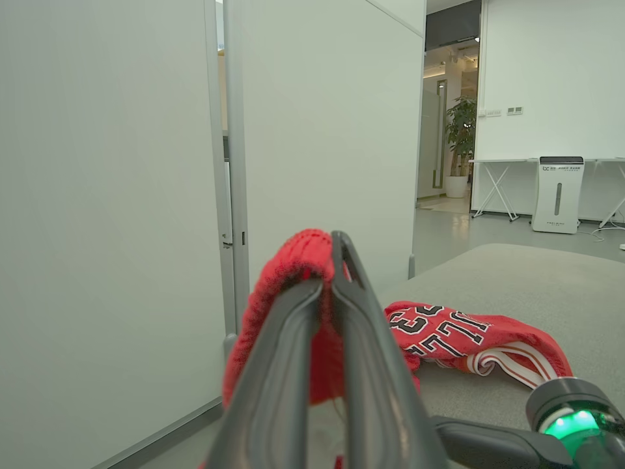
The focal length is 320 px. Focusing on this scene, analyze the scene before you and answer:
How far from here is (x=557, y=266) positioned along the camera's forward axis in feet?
2.941

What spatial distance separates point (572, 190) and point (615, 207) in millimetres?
659

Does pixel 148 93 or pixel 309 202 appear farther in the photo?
pixel 309 202

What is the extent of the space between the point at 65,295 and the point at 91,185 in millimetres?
202

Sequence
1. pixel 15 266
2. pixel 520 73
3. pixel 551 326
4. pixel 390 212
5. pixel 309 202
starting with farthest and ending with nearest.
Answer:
pixel 520 73
pixel 390 212
pixel 309 202
pixel 551 326
pixel 15 266

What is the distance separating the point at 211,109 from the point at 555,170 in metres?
3.344

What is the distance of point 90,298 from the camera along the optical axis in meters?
0.591

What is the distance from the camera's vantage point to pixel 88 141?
21.86 inches

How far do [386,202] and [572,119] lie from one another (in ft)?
10.278

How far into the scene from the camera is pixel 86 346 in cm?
59.8

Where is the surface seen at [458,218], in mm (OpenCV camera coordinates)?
(1723, -187, 3728)

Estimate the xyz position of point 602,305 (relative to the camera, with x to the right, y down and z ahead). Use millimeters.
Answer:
(626, 153, 661)

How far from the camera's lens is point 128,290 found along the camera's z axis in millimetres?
639

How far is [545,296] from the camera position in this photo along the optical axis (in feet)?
2.303

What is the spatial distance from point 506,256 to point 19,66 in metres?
1.237

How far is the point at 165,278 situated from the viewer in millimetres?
691

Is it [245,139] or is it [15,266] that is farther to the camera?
[245,139]

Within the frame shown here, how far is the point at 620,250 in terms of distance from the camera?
242.7 centimetres

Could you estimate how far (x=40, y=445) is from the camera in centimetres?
55.7

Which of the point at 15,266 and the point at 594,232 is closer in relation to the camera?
the point at 15,266

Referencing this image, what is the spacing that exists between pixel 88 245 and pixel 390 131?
3.528 ft

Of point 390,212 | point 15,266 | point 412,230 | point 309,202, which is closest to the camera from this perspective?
point 15,266

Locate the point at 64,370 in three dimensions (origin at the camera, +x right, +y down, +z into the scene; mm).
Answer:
(-452, 249, 575)
